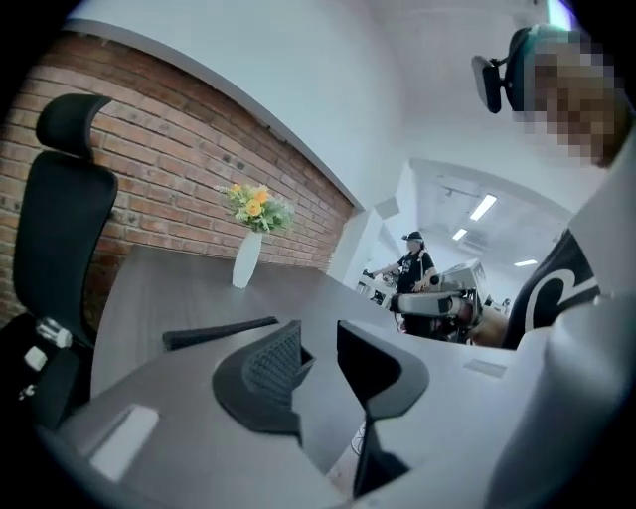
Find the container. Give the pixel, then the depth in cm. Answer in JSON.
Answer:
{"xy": [219, 331], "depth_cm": 18.7}

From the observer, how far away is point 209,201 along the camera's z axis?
1.737 feet

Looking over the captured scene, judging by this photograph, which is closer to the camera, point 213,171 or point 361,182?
point 213,171

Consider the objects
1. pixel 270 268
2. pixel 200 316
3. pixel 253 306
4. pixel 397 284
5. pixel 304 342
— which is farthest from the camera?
pixel 397 284

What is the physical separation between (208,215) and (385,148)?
1.45m

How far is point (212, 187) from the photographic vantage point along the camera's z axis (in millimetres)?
517

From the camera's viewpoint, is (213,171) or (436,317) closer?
(436,317)

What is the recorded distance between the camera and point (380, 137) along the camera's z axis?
3.363ft

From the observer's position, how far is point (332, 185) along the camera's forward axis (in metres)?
1.06

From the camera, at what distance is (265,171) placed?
2.184 ft

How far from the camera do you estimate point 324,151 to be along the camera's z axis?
2.341 feet

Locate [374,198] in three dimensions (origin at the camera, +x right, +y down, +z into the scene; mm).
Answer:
(494, -494, 1271)

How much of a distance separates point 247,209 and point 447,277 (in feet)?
1.51

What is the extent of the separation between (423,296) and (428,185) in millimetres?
3760

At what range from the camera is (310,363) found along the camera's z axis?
219 mm

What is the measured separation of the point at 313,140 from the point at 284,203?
435 mm

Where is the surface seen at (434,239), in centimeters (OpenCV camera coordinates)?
(408.7, -48.4, 455.2)

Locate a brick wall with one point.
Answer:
[168, 168]

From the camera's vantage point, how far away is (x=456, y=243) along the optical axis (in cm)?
412.2
